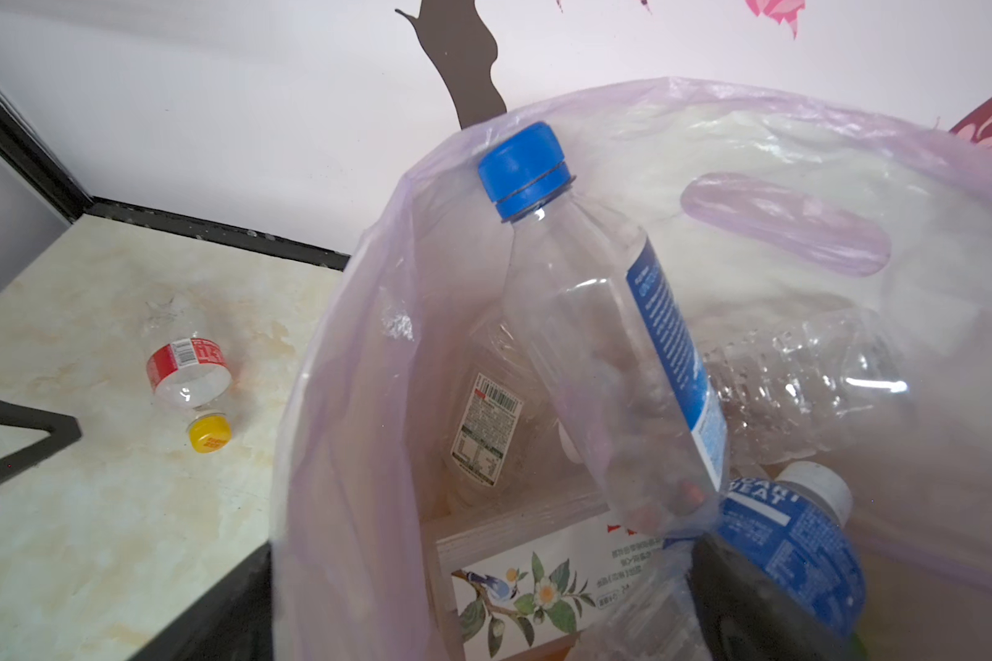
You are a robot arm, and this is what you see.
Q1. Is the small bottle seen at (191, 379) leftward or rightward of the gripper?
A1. left

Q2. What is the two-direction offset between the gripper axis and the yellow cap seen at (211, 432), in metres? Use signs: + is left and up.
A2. 0.249, -0.154

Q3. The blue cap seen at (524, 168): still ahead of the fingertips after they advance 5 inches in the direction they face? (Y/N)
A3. N

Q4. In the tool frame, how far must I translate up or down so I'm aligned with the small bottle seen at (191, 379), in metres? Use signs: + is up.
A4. -0.121

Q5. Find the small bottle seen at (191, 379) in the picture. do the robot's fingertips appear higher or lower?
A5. lower

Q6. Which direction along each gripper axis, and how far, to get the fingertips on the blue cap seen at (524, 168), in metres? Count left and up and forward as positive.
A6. -0.009, 0.072, 0.074

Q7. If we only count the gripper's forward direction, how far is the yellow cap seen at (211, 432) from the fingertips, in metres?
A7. 0.224

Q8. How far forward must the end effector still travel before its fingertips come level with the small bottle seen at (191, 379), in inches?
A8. 10.0

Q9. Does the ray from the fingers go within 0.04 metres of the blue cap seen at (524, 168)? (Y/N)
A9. N

